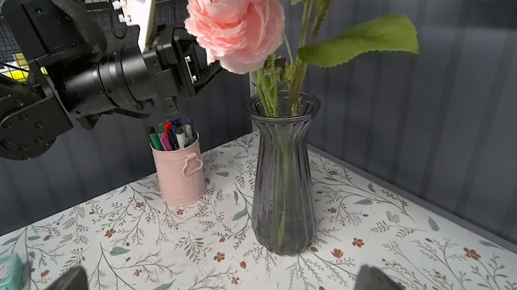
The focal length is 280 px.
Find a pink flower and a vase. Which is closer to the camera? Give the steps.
Pink flower: at (236, 14), depth ≈ 18.7 cm
Vase: at (283, 206), depth ≈ 38.8 cm
Depths: 18.7 < 38.8
Answer: pink flower
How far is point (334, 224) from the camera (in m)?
0.46
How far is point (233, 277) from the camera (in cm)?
39.4
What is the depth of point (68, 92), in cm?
27.6
